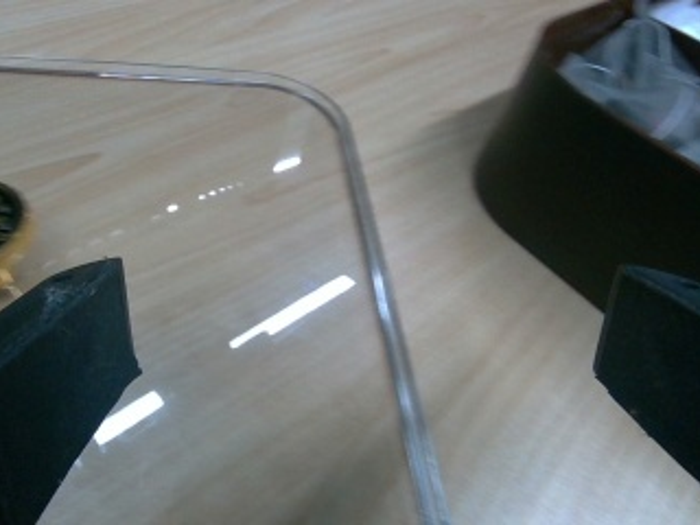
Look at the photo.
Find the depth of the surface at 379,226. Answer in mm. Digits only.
193
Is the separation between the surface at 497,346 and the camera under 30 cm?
Yep
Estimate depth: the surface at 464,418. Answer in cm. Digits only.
15.0
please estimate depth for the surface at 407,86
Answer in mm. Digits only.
260
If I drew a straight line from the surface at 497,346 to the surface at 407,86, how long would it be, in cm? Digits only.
15.6
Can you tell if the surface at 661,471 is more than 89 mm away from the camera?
Yep
